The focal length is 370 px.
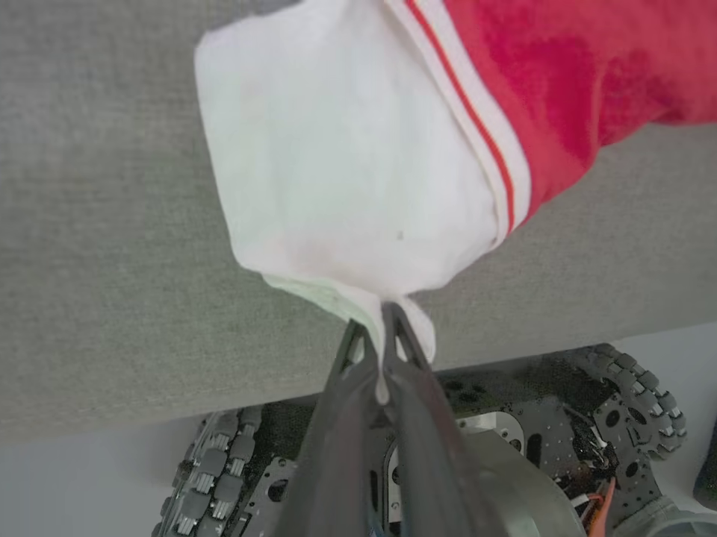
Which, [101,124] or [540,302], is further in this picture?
[540,302]

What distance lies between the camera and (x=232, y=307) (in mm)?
141

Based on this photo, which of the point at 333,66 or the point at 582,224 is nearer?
the point at 333,66

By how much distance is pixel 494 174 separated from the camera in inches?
4.33

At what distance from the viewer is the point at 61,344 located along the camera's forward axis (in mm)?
131

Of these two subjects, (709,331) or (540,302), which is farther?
(709,331)

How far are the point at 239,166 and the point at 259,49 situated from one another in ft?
0.11

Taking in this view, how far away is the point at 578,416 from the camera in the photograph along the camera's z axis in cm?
45.6

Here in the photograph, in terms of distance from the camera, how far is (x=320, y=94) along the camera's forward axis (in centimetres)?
10.8

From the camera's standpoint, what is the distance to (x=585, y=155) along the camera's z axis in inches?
4.93

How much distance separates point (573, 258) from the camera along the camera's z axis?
0.17 m

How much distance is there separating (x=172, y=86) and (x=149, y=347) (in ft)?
0.30

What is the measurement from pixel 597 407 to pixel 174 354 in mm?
497

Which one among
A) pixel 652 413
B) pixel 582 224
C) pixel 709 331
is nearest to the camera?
pixel 582 224

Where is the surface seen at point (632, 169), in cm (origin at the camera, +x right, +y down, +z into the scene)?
(12.9, -4.7, 16.2)

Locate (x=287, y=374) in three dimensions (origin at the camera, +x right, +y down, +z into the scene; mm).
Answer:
(-31, 46, 160)

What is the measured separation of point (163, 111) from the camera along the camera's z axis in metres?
0.12

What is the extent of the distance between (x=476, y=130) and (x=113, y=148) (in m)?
0.11

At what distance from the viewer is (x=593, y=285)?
182 millimetres

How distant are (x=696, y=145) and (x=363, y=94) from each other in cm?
17.7

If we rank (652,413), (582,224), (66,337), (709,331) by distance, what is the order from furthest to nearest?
1. (709,331)
2. (652,413)
3. (582,224)
4. (66,337)

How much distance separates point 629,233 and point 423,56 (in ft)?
0.47

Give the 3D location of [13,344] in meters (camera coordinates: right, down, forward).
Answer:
(-0.118, 0.026, 0.127)
